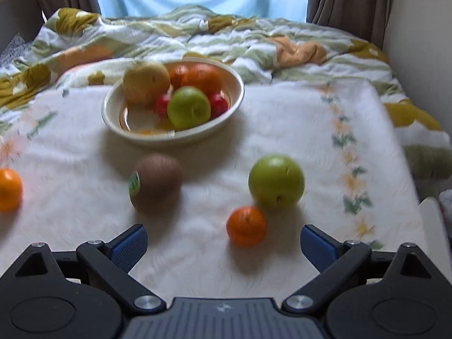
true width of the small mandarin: 3.4 cm
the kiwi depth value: 23.0 cm
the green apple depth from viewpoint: 22.1 cm
